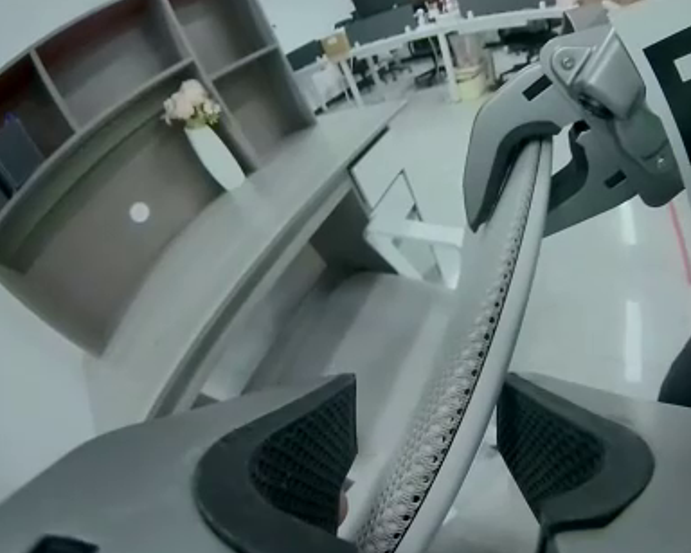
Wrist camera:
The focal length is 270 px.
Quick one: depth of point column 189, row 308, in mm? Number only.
433
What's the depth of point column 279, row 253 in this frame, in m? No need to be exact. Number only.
0.50
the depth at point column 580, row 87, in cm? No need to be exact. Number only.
7
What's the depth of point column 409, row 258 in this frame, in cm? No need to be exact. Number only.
89
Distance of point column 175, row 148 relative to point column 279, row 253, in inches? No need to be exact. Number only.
19
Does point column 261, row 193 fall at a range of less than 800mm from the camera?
Yes.
